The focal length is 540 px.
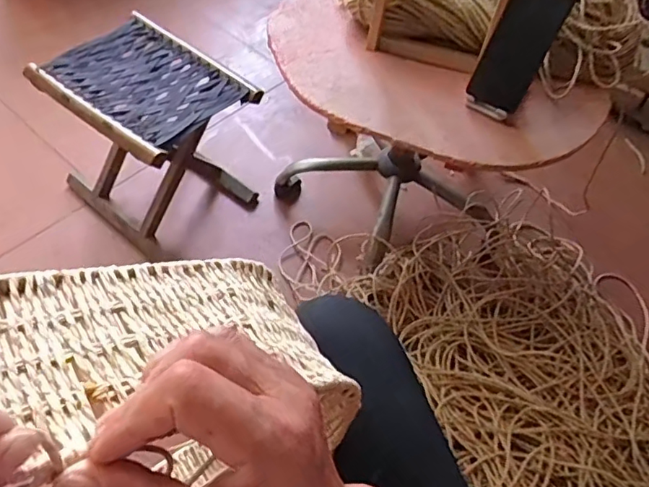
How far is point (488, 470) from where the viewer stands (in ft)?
2.715

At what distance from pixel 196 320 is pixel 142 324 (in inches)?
1.31

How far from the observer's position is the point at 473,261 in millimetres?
1060

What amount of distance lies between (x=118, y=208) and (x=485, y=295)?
2.394 ft

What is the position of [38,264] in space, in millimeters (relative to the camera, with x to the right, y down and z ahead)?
(-555, 40, 1023)

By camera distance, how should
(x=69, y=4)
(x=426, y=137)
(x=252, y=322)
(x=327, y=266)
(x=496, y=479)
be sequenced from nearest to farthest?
(x=252, y=322)
(x=426, y=137)
(x=496, y=479)
(x=327, y=266)
(x=69, y=4)

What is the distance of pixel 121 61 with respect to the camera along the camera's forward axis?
0.916 metres

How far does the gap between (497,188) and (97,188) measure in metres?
0.878

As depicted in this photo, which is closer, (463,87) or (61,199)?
(463,87)

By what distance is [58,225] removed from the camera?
105.4 centimetres

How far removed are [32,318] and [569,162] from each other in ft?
3.874

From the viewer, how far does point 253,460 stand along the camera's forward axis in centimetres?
21.2

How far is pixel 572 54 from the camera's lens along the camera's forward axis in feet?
2.569

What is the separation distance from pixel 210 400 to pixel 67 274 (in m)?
0.142

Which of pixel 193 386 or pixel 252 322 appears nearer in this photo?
pixel 193 386

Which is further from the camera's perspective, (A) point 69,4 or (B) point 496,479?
(A) point 69,4

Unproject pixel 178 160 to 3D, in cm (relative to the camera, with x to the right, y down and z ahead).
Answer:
(-27.0, -15.3, 98.2)

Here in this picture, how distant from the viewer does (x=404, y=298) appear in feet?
3.309

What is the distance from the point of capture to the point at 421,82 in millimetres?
797

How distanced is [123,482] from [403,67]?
0.729m

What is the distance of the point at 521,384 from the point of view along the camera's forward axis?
92.5 cm

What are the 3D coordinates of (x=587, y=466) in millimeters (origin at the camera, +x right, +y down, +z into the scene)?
(395, 335, 847)

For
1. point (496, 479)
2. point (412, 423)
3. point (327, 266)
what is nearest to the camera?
point (412, 423)
